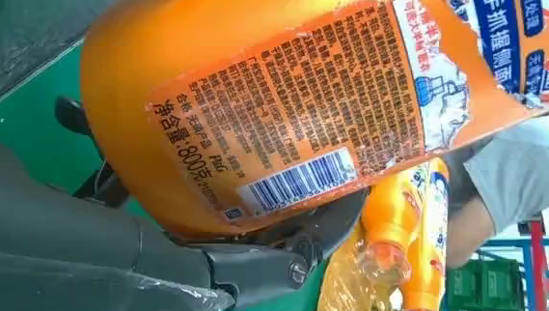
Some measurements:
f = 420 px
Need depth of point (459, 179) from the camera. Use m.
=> Roughly 0.790 m.
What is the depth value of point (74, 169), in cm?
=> Point (74, 169) sits about 24.3 cm away.
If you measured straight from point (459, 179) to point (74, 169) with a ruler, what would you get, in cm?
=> Estimated: 71.9 cm.
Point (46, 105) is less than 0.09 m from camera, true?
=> nope
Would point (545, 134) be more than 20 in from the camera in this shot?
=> yep
